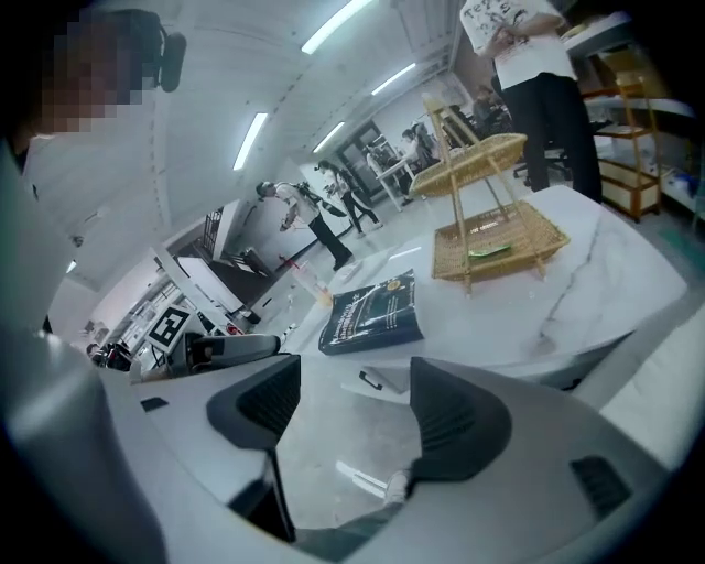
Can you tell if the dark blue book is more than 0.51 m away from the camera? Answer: Nope.
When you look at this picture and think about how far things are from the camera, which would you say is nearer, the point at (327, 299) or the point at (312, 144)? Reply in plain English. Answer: The point at (327, 299).
